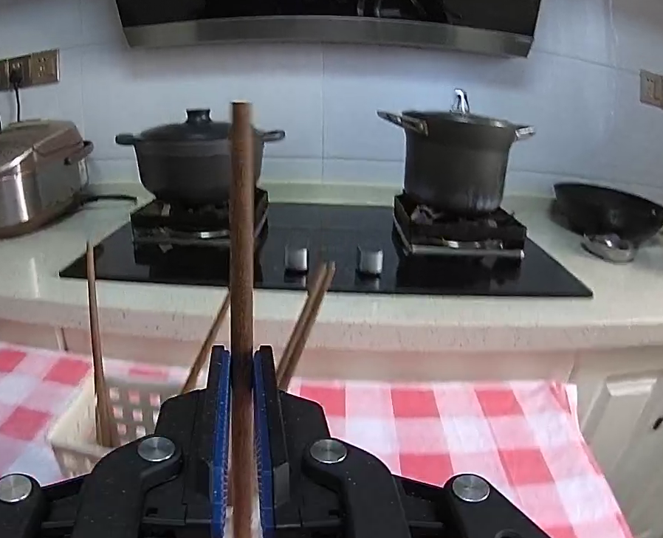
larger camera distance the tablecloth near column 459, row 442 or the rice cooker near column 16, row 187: The rice cooker.
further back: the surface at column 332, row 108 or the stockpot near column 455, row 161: The surface at column 332, row 108.
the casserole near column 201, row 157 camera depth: 27.0 inches.
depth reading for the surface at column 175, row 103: 39.5 inches.
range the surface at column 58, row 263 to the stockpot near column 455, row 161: 26.2 inches.
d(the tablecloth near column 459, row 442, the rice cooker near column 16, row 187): 33.6 inches.
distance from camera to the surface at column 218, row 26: 33.3 inches.
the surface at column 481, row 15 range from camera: 32.6 inches.
